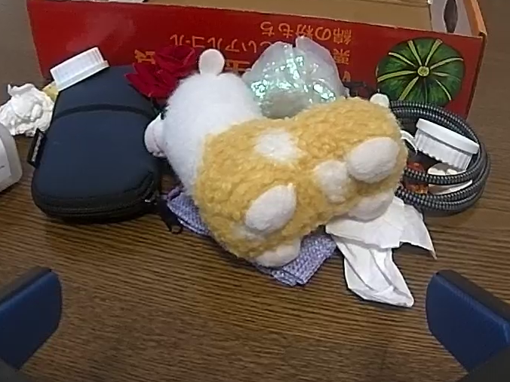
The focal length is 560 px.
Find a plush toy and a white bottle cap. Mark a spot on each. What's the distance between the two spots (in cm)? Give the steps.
Plush toy: pixel (263, 183), depth ≈ 23.7 cm
White bottle cap: pixel (83, 64), depth ≈ 36.9 cm
Difference across the image ≈ 13.7 cm
Depth difference = 36.9 - 23.7 = 13.2 cm
Straight-line distance = √(difference across the image² + depth difference²) = √(13.7² + 13.2²) = 19.0 cm
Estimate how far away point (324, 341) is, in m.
0.240
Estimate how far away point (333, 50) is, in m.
0.360
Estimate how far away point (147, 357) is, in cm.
23.4
